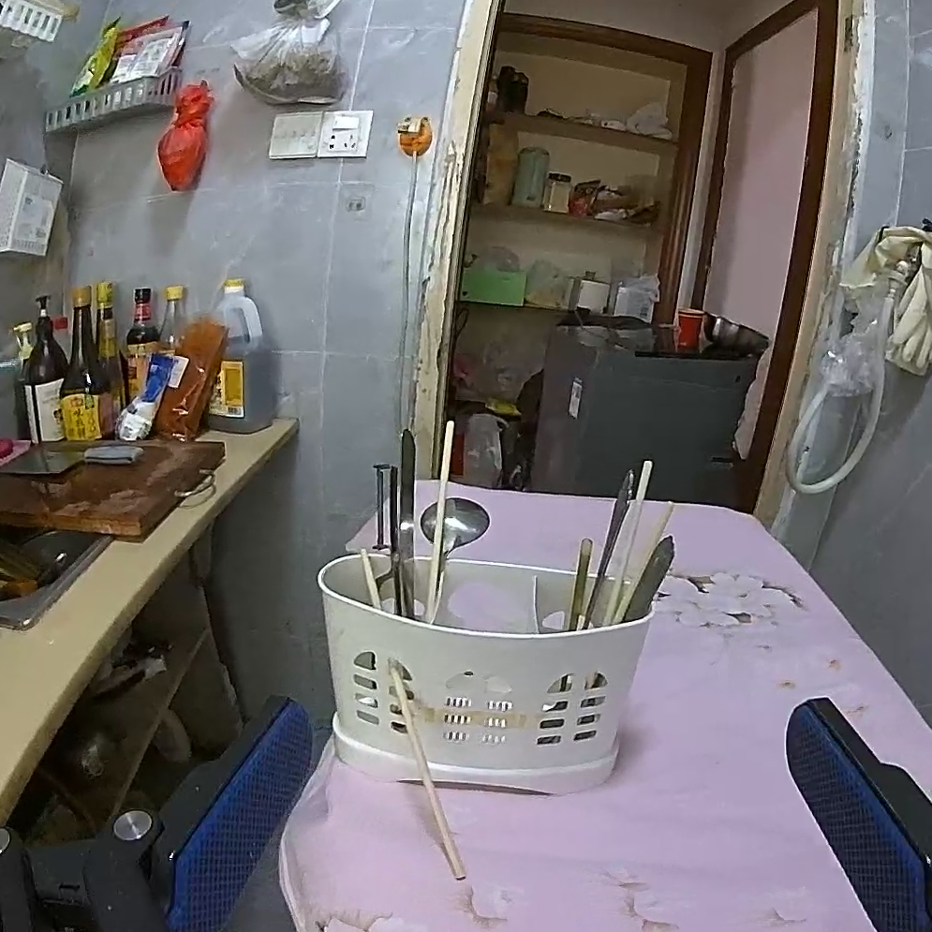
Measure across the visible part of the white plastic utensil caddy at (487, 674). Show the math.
Actual span: about 17.4 cm
Edge pixels: (330, 661), (630, 687)
Span in the image = sqrt((630 - 330)^2 + (687 - 661)^2) = 301 px
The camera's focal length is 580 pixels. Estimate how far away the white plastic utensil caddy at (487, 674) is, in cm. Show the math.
Distance = focal length * actual span / span in the image = 580 * 17.4 / 301 = 33.5 cm
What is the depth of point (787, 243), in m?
1.341
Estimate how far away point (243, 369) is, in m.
0.794
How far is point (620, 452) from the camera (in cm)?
143.6
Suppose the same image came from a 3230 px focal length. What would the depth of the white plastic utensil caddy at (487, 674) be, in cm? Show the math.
Distance = focal length * actual span / span in the image = 3230 * 17.4 / 301 = 186.7 cm
